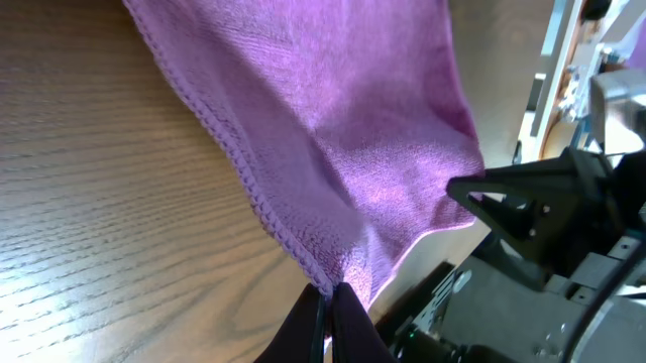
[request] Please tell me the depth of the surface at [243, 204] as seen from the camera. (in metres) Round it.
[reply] 0.21 metres
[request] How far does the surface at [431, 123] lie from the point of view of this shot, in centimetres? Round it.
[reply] 27 centimetres
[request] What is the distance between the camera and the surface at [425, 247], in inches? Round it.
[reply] 20 inches
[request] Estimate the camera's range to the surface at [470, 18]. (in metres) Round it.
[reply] 0.40 metres
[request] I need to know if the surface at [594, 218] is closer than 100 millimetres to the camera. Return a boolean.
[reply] false
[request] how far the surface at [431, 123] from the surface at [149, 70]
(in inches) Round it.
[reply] 8 inches
